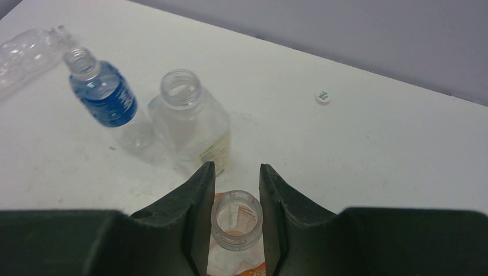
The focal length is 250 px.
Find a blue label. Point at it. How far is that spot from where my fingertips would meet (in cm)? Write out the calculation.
Where the fingertips would meet: at (237, 168), depth ≈ 14.9 cm
Blue label: at (112, 109), depth ≈ 31.4 cm
Ahead = object depth − fingertip depth = 31.4 − 14.9 = 16.5 cm
Right of the fingertips ≈ -16.1 cm
Down from the fingertips ≈ -5.4 cm
Total distance = √(ahead² + right² + down²) = √(16.5² + (-16.1)² + (-5.4)²) = 23.7 cm
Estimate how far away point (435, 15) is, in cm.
41.6
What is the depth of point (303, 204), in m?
0.086
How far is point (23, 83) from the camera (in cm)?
48.6
